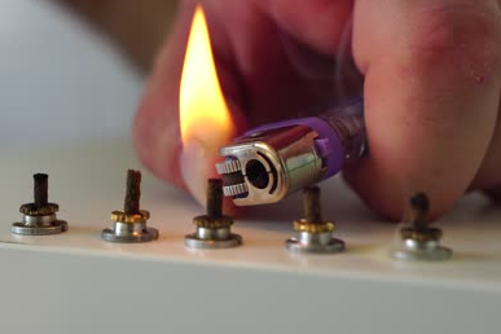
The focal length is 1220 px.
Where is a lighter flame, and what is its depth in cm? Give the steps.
Position in the image: (202, 91)
Opposite edges: (197, 7), (207, 145)
Span in pixels = sqrt((207 - 197)**2 + (145 - 7)**2) = 138 px
Actual span ~ 2.9 cm
Distance = focal length * actual span / span in pixels = 1220 * 2.9 / 138 = 25.6 cm
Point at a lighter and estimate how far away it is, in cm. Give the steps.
Position in the image: (291, 154)
Opposite edges: (224, 183), (363, 124)
Span in pixels = sqrt((363 - 224)**2 + (183 - 124)**2) = 151 px
Actual span ~ 2.8 cm
Distance = focal length * actual span / span in pixels = 1220 * 2.8 / 151 = 22.6 cm
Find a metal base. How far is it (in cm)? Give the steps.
Position in the image: (421, 251)
Opposite edges: (392, 250), (452, 251)
Span in pixels = sqrt((452 - 392)**2 + (251 - 250)**2) = 60 px
Actual span ~ 1.0 cm
Distance = focal length * actual span / span in pixels = 1220 * 1.0 / 60 = 20.3 cm
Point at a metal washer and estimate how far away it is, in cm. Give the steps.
Position in the image: (315, 246)
Opposite edges: (285, 246), (345, 247)
Span in pixels = sqrt((345 - 285)**2 + (247 - 246)**2) = 60 px
Actual span ~ 1.0 cm
Distance = focal length * actual span / span in pixels = 1220 * 1.0 / 60 = 20.3 cm
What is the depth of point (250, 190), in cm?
22.5
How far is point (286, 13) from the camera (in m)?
0.289
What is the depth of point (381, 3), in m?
0.245
